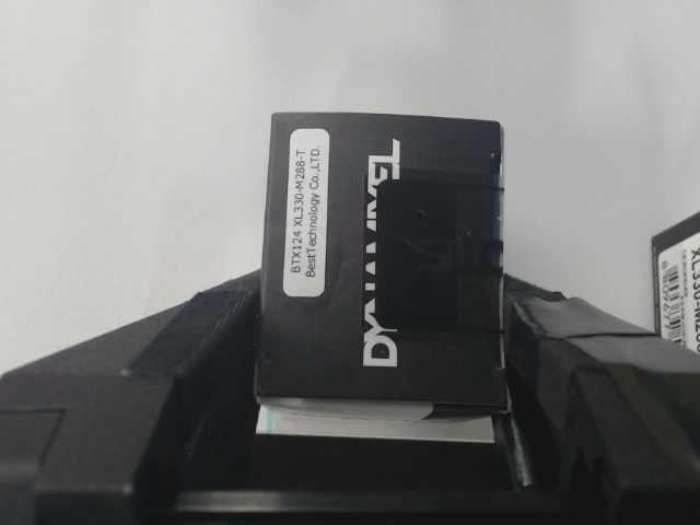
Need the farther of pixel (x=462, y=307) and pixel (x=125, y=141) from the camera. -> pixel (x=125, y=141)
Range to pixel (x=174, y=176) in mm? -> 217
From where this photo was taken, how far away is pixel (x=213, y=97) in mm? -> 223
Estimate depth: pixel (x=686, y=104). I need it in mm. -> 237
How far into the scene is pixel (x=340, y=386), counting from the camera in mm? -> 124
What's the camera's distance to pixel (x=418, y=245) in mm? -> 129
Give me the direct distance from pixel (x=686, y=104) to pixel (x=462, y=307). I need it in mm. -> 157
